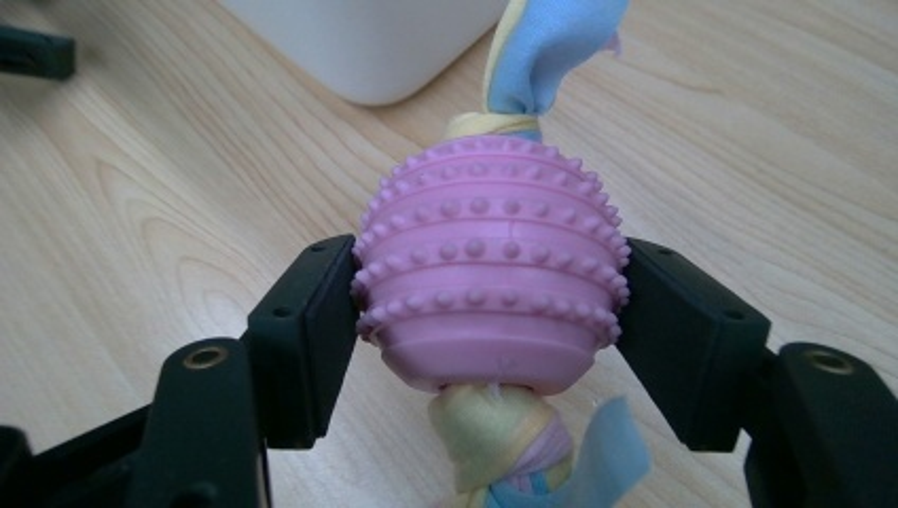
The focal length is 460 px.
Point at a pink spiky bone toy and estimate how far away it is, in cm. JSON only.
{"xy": [490, 291], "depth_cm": 7.3}
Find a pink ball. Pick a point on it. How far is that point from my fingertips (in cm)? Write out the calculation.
Where the fingertips would meet: pixel (484, 280), depth: about 11.2 cm
Pink ball: pixel (494, 250), depth: about 7.5 cm
Ahead = object depth - fingertip depth = 7.5 - 11.2 = -3.7 cm
Right of the fingertips: about -0.1 cm
Down from the fingertips: about -0.7 cm
Distance = sqrt(ahead^2 + right^2 + down^2) = sqrt((-3.7)^2 + (-0.1)^2 + (-0.7)^2) = 3.8 cm
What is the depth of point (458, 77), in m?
0.225
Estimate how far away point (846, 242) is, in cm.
18.3
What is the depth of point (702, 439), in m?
0.075
